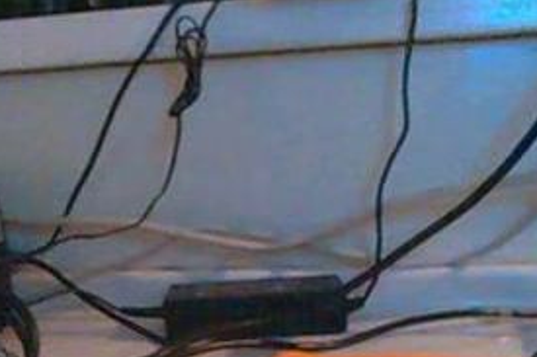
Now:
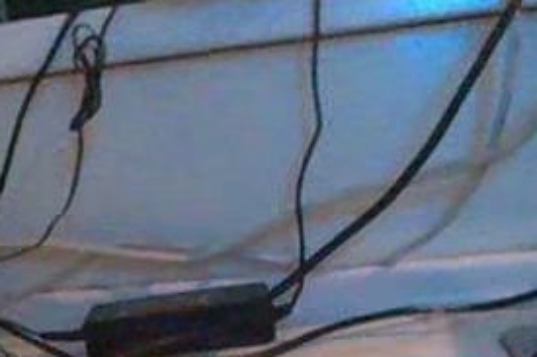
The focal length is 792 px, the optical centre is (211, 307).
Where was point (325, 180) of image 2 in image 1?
[406, 180]
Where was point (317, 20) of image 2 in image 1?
[412, 26]
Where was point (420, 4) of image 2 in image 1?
[515, 17]
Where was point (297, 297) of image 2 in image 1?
[370, 292]
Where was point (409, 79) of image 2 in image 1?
[497, 88]
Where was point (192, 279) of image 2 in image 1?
[269, 268]
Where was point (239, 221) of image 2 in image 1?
[319, 214]
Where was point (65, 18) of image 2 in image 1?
[168, 9]
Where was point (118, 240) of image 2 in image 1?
[200, 225]
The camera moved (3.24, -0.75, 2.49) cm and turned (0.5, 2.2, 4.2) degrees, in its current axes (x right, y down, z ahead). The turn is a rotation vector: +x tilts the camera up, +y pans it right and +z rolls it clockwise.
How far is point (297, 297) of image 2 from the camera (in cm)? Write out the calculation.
Match in image 1: (370, 292)
Lens distortion: small
With the camera's turn undone = (370, 292) rotated by (-0.5, -2.2, -4.2) degrees = (337, 289)
Disparity in x = 337 - 297 = 40 px
Pixels from centre = 337 - 211 = 126 px
Depth = (focal length × move right - pixels from centre × move ahead) / disparity = (792 × 3.24 - 126 × 2.49) / 40 = (2566.08 - 313.74) / 40 = 2252.34 / 40 = 56.3 cm
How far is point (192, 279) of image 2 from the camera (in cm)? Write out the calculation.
Match in image 1: (269, 268)
Lens distortion: small
With the camera's turn undone = (269, 268) rotated by (-0.5, -2.2, -4.2) degrees = (236, 272)
Disparity in x = 236 - 192 = 44 px
Pixels from centre = 236 - 211 = 25 px
Depth = (focal length × move right - pixels from centre × move ahead) / disparity = (792 × 3.24 - 25 × 2.49) / 44 = (2566.08 - 62.25) / 44 = 2503.83 / 44 = 56.9 cm
